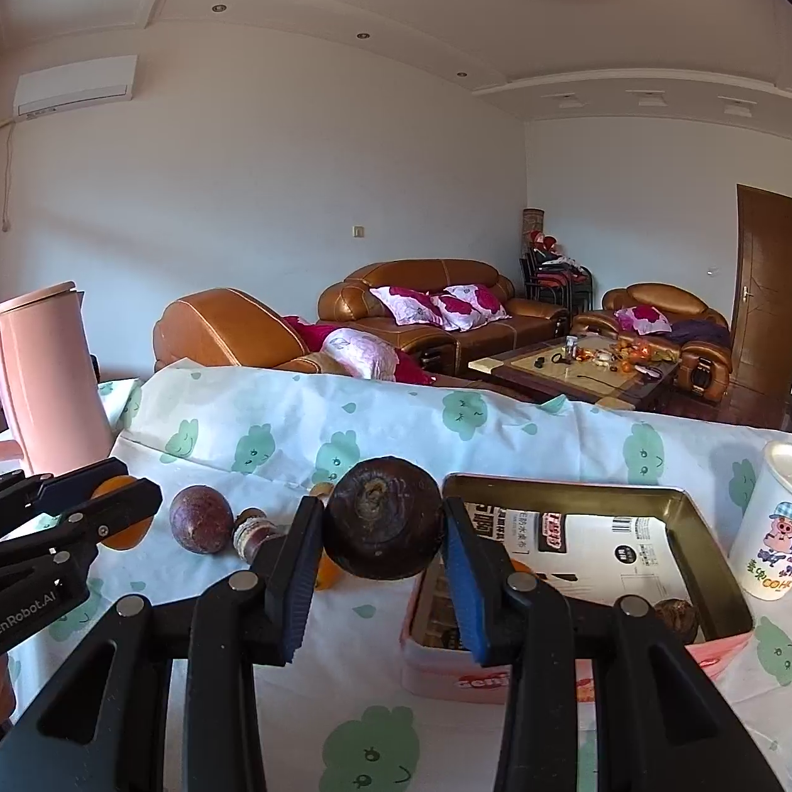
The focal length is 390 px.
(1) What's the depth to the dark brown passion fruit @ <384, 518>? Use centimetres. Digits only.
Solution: 10.5
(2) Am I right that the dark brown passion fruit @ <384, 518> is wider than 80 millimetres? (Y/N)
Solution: N
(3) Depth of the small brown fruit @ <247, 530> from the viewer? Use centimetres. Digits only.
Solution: 24.4
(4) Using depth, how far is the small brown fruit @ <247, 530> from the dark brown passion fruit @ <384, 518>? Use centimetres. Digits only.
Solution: 17.4
